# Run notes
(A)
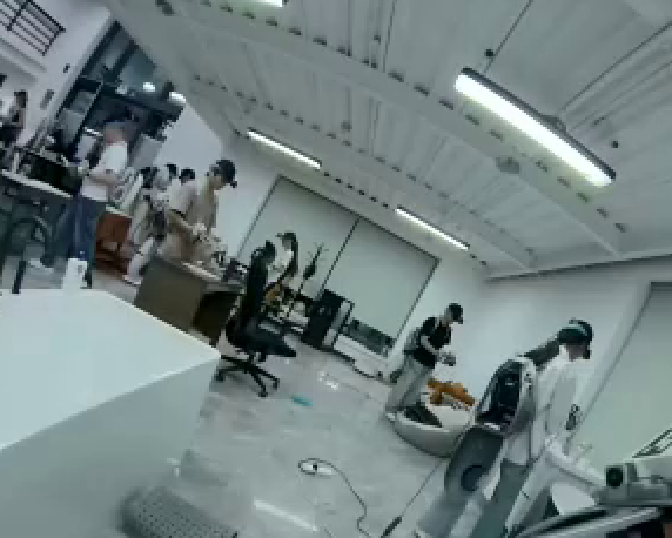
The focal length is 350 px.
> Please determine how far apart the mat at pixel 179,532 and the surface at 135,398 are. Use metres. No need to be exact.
roughly 0.5 m
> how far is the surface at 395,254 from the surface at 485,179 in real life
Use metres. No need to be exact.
roughly 1.9 m
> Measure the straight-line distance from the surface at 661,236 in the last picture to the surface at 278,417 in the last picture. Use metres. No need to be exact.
roughly 3.7 m
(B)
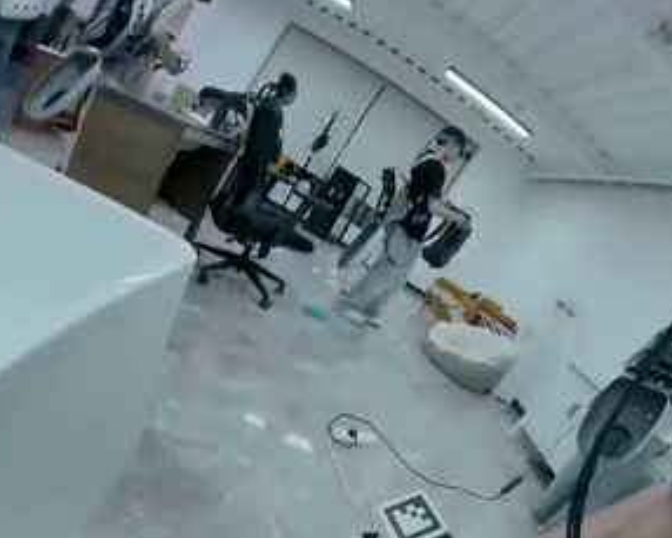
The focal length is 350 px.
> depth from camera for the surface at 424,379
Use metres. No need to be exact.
roughly 2.4 m
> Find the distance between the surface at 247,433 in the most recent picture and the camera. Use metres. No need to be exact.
roughly 1.1 m
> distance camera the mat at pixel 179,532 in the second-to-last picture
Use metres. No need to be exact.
roughly 1.0 m
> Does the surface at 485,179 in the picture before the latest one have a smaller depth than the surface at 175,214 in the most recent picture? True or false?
false
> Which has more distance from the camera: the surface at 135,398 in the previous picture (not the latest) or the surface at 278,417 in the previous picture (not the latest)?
the surface at 278,417 in the previous picture (not the latest)
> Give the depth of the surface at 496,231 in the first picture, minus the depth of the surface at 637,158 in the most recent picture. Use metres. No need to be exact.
1.6 m
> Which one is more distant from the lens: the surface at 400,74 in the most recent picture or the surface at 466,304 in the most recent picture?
the surface at 400,74 in the most recent picture
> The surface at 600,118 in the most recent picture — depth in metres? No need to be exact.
roughly 3.2 m
